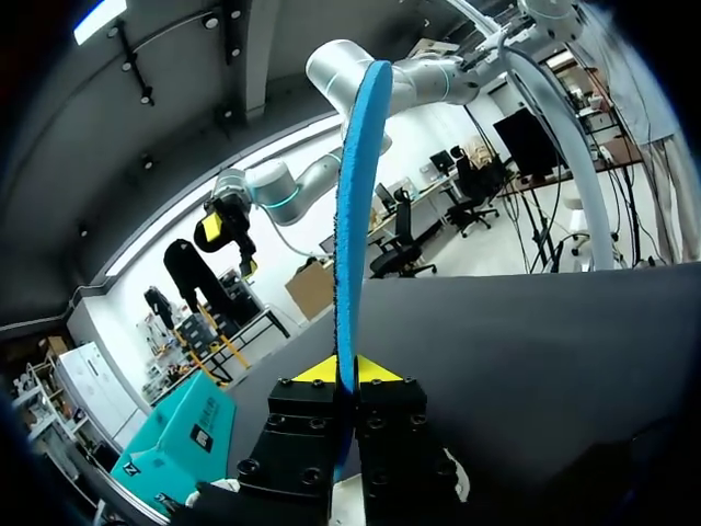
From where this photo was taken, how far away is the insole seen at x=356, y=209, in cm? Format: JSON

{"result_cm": 7.6}

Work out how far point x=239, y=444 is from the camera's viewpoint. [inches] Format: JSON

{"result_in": 14.7}

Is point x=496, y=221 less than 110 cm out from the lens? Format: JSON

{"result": false}

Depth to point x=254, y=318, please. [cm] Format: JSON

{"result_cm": 247.8}

